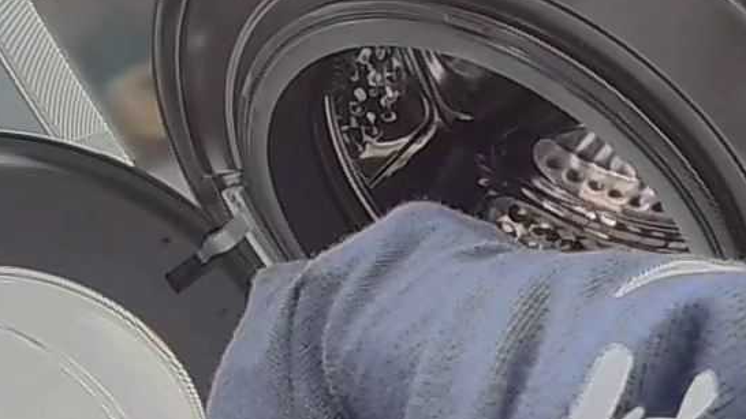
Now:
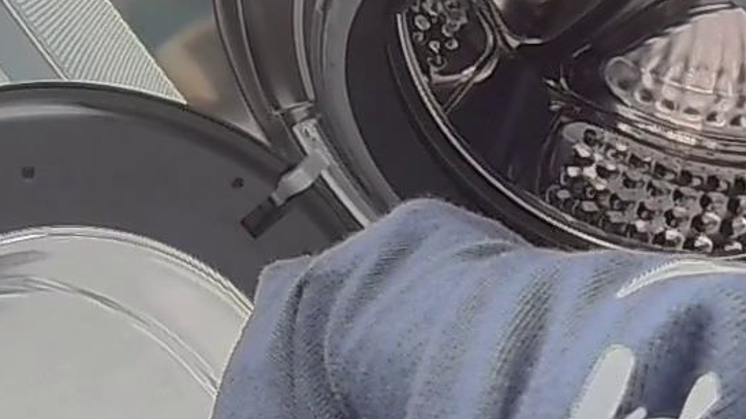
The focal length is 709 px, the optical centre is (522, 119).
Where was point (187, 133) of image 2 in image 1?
[123, 190]
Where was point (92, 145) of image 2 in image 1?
[34, 195]
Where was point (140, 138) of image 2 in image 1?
[78, 192]
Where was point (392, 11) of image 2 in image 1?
[317, 97]
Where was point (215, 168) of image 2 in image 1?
[146, 225]
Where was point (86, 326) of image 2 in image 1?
[15, 361]
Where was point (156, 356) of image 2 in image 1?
[77, 395]
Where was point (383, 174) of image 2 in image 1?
[299, 243]
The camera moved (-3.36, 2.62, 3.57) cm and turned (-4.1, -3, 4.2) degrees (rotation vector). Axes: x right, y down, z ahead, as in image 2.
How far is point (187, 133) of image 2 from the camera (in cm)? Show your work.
Match in image 1: (123, 190)
Lens distortion: too large to triangulate
Estimated depth: about 41.3 cm
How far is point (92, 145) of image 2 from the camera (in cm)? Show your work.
Match in image 1: (34, 195)
Lens distortion: too large to triangulate
Estimated depth: about 38.2 cm
